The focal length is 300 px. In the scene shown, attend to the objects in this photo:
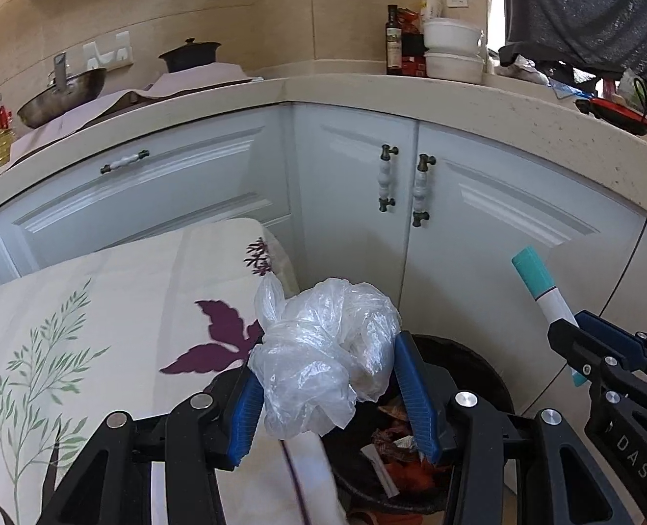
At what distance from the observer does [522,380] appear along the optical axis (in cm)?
37.3

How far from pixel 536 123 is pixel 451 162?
0.157 m

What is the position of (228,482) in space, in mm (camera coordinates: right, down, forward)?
(-57, 127, 135)

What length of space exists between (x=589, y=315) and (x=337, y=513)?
0.182 m

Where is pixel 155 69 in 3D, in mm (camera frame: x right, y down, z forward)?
(-635, -722, 825)

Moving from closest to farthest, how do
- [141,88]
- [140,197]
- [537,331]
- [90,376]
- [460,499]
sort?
[460,499] → [90,376] → [537,331] → [140,197] → [141,88]

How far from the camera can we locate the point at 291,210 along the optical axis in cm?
84.4

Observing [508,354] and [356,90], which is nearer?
[508,354]

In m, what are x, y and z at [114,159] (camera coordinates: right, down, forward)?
(-0.451, -0.223, 0.503)

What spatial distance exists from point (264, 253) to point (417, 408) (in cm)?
27.0

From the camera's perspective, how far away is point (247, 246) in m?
0.341

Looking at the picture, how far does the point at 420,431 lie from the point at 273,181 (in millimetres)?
756

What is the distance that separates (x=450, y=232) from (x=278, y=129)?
1.625 ft

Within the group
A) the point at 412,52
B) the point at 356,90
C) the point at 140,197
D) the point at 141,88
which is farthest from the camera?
the point at 141,88

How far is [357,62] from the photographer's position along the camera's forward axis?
2.450 ft

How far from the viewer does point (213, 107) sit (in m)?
0.565

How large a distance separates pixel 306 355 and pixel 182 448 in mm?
52

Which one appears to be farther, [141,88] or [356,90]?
[141,88]

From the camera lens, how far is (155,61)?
2.651 ft

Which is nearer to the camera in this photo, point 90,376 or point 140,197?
point 90,376

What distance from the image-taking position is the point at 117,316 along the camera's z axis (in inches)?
9.91

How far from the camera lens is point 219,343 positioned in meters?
0.224

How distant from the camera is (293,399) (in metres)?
0.092
